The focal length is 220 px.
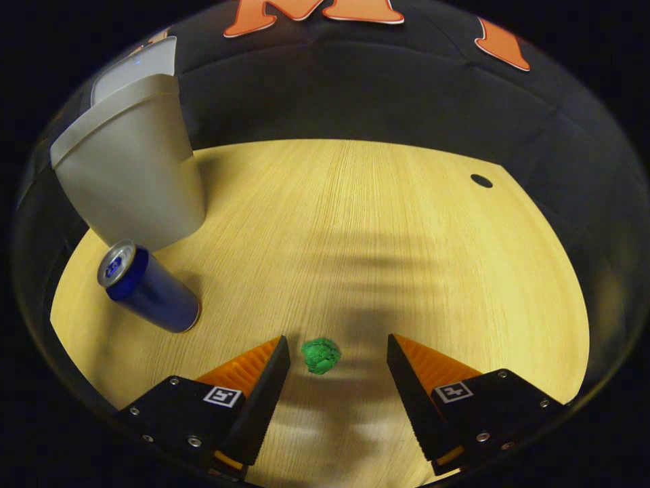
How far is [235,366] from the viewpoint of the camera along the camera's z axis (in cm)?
10.0

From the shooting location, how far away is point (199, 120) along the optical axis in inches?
16.86

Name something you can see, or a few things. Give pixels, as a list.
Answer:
- green crumpled paper [320, 356]

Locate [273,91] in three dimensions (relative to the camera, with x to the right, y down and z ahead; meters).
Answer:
(-0.134, -0.441, 0.420)

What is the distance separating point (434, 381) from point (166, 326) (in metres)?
0.231

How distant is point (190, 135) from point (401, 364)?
0.701 metres

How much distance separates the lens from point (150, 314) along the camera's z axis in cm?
14.1

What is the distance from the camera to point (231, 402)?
6.1 centimetres

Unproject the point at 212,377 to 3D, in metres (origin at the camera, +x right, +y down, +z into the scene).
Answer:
(-0.060, 0.079, 0.084)

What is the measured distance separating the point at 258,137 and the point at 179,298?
546mm

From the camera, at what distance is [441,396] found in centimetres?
5.9

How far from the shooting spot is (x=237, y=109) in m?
0.441

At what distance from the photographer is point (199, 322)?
197 millimetres

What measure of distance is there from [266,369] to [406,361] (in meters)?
0.079

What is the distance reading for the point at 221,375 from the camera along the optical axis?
0.288 feet
